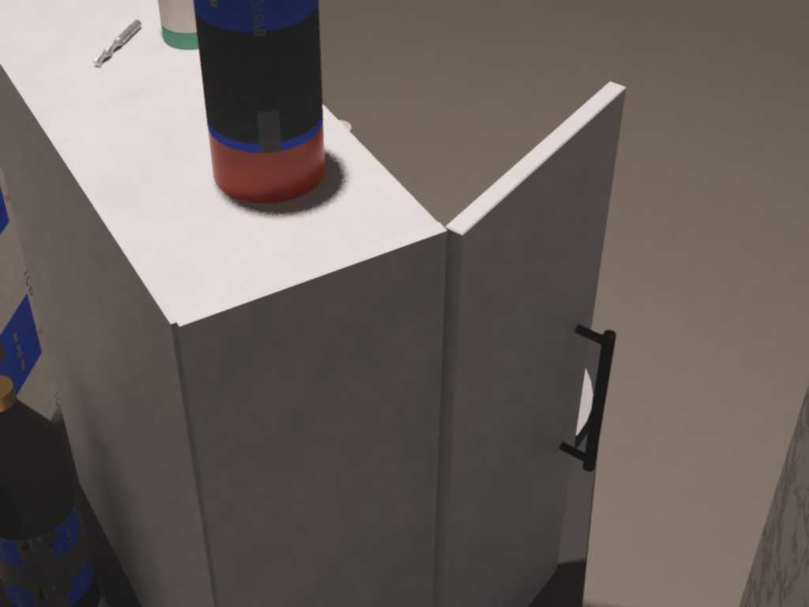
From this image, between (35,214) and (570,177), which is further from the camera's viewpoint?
(35,214)

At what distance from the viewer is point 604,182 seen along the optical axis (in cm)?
98.5

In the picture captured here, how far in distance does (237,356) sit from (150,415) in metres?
0.148

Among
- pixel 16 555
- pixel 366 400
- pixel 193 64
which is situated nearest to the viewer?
pixel 366 400

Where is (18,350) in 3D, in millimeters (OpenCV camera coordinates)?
(-509, 62, 1664)

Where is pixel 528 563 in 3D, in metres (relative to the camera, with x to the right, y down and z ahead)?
(0.122, 0.254, 1.235)

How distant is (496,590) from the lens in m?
1.182

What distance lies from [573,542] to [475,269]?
1.984 feet

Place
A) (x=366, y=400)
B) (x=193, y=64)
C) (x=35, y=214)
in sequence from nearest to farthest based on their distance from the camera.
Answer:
(x=366, y=400)
(x=193, y=64)
(x=35, y=214)

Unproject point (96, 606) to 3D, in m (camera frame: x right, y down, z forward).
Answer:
(-0.315, 0.310, 1.293)

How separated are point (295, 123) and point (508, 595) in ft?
1.983

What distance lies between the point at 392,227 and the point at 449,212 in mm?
2422

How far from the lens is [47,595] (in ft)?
4.017

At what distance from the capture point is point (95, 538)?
53.59 inches

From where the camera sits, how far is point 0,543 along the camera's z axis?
1176 millimetres

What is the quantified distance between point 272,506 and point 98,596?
0.494 m

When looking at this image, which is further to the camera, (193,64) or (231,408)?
(193,64)

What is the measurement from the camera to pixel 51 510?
1160 millimetres

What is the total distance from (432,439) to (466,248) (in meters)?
0.179

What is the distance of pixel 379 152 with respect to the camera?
3.421 metres

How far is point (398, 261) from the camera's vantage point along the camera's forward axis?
0.802 m

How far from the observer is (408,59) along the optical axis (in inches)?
149.02

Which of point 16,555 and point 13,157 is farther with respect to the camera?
point 16,555
